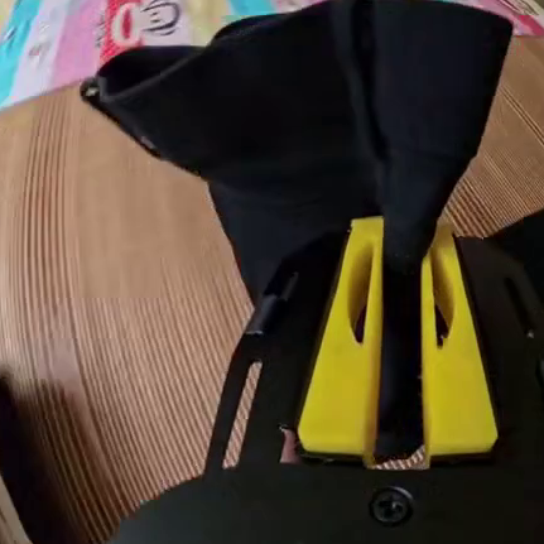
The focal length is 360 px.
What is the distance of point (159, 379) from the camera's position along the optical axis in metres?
0.439

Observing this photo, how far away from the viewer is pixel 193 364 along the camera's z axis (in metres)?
0.444

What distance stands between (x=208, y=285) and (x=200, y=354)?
3.47 inches

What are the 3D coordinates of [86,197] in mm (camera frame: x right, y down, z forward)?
(-299, -104, 540)

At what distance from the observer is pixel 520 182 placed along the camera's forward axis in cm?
54.7

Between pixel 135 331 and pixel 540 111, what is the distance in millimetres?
951

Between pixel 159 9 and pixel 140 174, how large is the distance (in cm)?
52.6

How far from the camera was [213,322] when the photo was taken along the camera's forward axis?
18.24 inches

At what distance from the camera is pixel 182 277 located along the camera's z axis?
487mm

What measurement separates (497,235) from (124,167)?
24.45 inches

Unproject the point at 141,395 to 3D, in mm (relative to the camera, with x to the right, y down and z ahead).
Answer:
(-167, 149, 432)

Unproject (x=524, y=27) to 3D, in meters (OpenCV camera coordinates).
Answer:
(0.785, -0.838, 0.795)

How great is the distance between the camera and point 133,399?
43.1 centimetres

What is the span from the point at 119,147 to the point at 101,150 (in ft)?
0.108

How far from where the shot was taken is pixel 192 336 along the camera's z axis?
45.7 cm

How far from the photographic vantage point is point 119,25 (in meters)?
0.723

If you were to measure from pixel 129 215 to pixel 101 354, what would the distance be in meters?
0.196

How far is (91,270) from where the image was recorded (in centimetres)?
49.4
